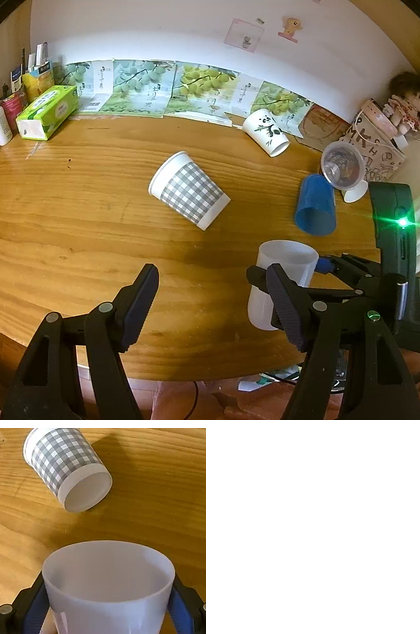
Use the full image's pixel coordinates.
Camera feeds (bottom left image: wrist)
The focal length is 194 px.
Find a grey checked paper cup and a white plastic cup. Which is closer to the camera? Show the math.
Grey checked paper cup: pixel (66, 463), depth: about 15.5 cm
White plastic cup: pixel (109, 615), depth: about 7.6 cm
Depths: 7.6 < 15.5
Answer: white plastic cup
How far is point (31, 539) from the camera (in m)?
0.20
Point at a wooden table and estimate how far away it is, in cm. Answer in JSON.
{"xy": [168, 492], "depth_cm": 18.3}
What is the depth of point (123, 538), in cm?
17.5
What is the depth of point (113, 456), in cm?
21.9
